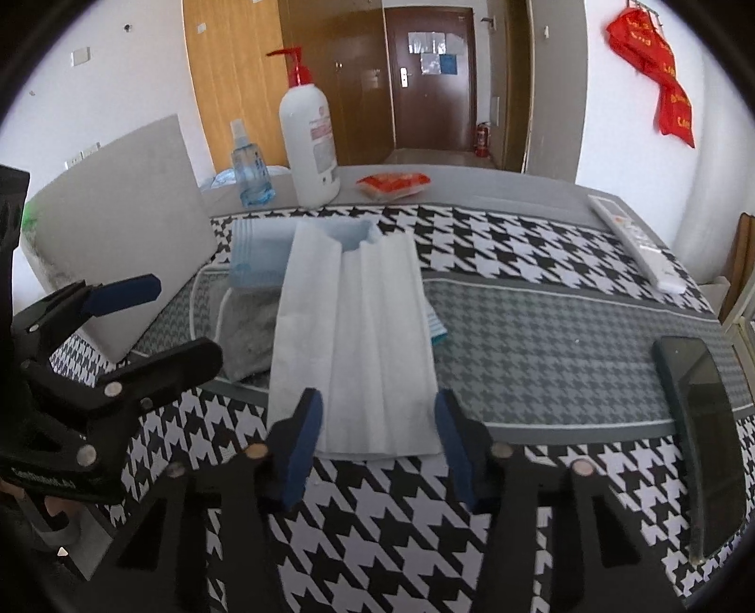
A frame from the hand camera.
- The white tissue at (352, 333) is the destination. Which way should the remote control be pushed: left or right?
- Left
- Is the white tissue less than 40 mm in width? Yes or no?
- No
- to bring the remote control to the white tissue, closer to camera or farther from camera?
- Closer
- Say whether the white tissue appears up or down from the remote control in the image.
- Down
